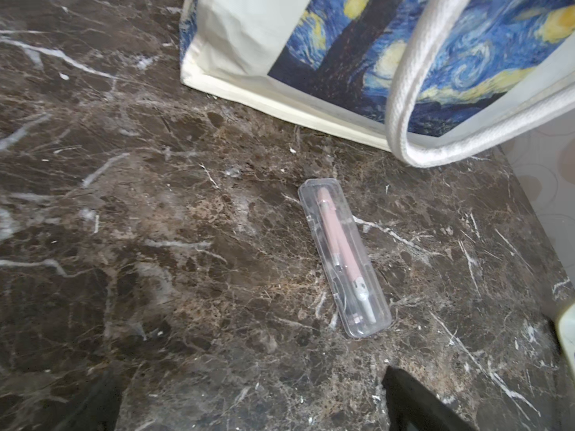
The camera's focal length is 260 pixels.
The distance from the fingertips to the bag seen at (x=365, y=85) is 23.1 cm.
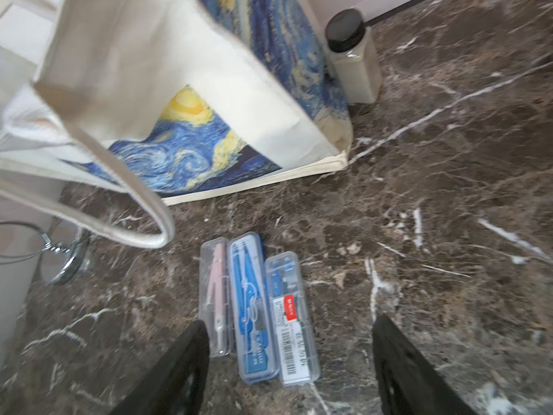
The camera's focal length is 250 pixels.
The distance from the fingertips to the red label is 20.2 cm.
